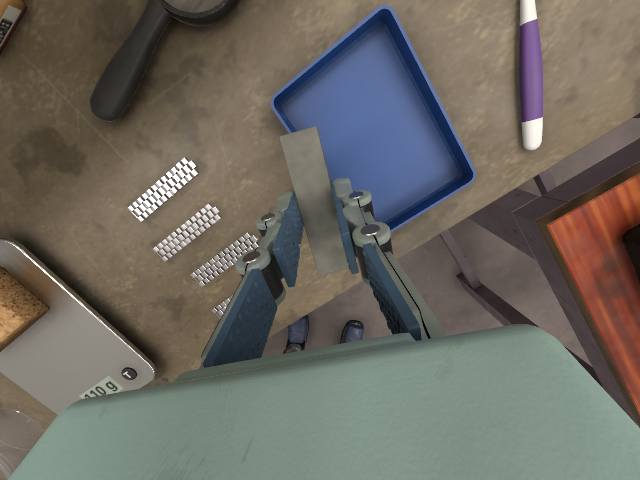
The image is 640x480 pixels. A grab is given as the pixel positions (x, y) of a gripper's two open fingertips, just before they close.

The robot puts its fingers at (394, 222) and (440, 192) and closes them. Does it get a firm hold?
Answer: No

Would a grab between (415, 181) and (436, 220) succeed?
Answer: Yes

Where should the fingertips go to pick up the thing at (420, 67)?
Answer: [[414, 111], [442, 91]]

